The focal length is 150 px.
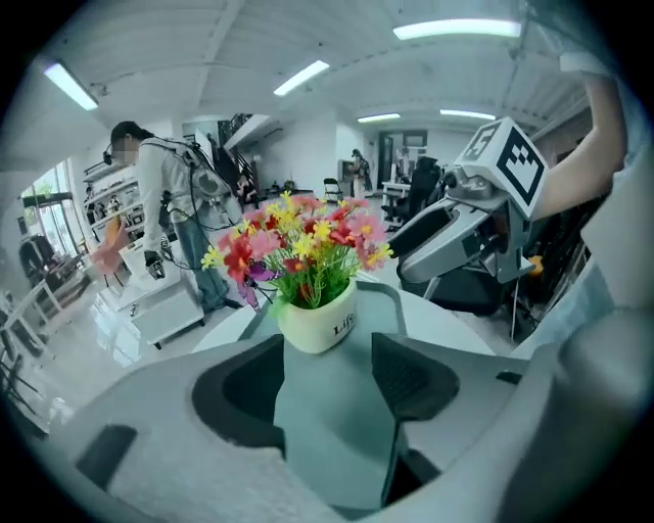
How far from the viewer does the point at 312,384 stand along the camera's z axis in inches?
6.30

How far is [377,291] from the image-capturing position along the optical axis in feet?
0.97

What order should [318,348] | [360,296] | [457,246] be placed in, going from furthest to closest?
[360,296], [318,348], [457,246]

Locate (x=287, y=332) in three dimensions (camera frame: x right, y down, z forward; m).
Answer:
(-0.051, 0.093, 0.184)

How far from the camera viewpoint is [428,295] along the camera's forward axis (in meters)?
0.54

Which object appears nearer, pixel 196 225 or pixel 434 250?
pixel 434 250

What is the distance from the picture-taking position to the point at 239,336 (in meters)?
0.21

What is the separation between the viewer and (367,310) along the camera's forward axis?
26.3cm

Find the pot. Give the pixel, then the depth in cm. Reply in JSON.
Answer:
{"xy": [318, 320], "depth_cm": 16.5}

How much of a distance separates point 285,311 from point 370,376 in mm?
136

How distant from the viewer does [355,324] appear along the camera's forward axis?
0.785 ft

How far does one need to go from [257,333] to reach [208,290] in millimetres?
1095

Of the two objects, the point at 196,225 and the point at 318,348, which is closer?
the point at 318,348

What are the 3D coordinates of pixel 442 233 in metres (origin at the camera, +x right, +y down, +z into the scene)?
(0.107, -0.025, 0.122)

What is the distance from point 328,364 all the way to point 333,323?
6.6 cm

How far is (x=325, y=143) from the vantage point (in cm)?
379.1

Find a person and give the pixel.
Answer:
[182, 176]

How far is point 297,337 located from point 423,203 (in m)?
2.14

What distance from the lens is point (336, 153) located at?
380.3 centimetres
